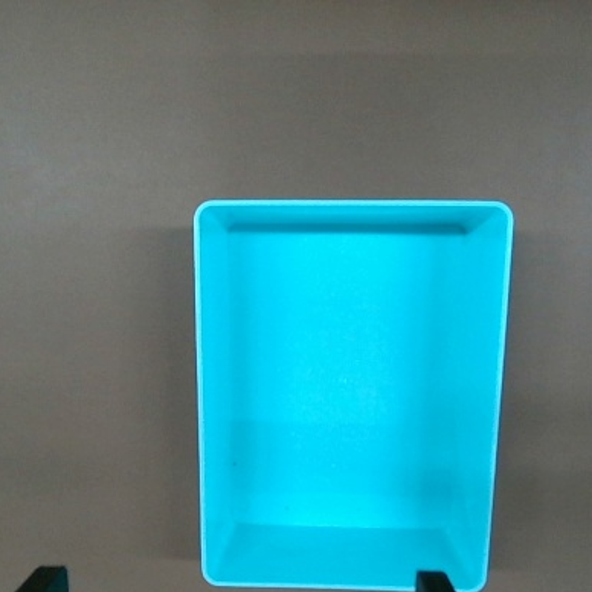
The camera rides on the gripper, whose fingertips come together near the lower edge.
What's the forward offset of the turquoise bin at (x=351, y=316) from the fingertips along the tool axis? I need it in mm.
The turquoise bin at (x=351, y=316): 401 mm.
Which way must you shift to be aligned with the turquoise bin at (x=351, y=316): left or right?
Hmm, right.
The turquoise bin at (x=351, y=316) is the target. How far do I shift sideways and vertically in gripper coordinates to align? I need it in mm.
It's 76 mm to the right and 63 mm up in the gripper's frame.
